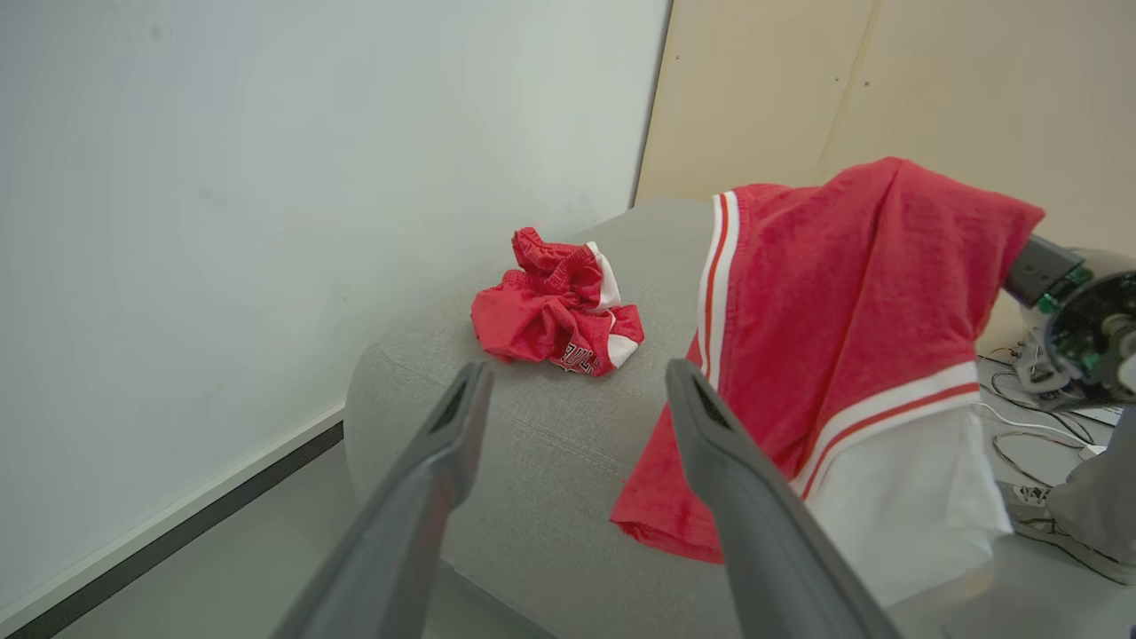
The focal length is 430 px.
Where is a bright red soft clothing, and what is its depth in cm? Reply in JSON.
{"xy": [550, 316], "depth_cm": 39.8}
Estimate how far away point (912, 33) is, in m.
1.04
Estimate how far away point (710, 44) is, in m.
1.25
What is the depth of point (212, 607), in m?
0.50
